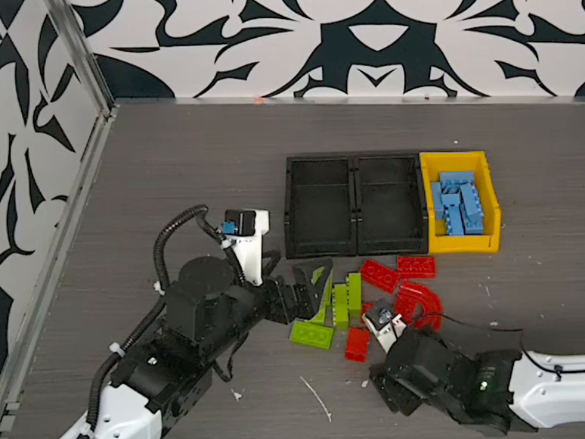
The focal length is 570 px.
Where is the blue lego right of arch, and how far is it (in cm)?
(472, 222), 102.4 cm
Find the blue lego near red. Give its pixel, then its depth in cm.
(469, 200), 101.6 cm
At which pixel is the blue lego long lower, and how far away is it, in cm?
(447, 201), 102.9 cm
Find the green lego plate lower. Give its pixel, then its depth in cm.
(306, 334), 90.7 cm
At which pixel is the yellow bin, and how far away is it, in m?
(440, 242), 0.978 m
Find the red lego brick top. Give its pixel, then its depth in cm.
(408, 267), 97.3 cm
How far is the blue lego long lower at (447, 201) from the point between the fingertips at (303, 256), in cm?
34.4
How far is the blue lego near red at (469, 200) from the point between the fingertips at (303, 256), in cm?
36.2
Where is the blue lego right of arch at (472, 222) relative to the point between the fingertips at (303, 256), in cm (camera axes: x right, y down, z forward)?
28.3, -2.4, 23.5
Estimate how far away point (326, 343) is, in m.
0.897
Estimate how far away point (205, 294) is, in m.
0.583
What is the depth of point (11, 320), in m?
0.946
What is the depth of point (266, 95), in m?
1.274
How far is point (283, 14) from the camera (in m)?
1.131
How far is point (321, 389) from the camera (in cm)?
86.4
